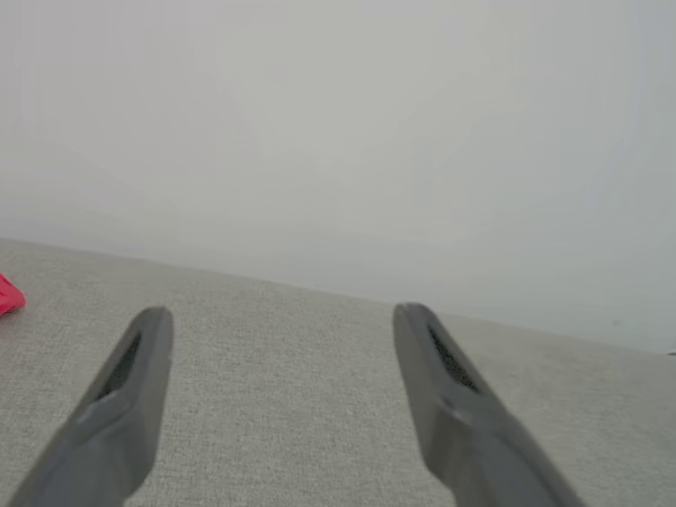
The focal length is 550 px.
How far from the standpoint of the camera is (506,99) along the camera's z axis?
1.961ft

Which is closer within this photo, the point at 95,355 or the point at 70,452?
the point at 70,452

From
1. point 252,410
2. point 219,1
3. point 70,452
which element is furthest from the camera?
point 219,1

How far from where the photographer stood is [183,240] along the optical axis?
58.6 cm

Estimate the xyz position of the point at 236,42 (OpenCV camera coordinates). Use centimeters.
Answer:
(-9.7, -20.0, 51.2)

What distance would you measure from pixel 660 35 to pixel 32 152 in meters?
0.661

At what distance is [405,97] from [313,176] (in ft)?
0.405

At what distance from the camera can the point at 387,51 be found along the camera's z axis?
0.548m

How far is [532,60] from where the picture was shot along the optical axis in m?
0.585

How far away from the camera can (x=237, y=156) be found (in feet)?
1.839

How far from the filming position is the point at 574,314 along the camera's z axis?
0.749 metres

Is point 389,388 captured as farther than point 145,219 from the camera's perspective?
No

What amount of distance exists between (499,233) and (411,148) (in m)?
0.158

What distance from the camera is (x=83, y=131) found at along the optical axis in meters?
0.517

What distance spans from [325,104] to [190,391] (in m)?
0.341

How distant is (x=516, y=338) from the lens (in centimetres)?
50.3

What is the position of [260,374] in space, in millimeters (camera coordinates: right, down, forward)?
(-49, 76, 348)

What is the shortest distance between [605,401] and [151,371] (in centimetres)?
42.9

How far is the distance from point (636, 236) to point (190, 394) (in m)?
0.612

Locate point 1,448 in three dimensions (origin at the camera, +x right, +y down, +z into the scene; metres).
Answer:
(-0.158, 0.093, 0.248)

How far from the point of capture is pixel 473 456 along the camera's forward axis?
0.075 m

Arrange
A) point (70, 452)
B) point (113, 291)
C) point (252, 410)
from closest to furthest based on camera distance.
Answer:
point (70, 452), point (252, 410), point (113, 291)

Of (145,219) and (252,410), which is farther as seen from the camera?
(145,219)
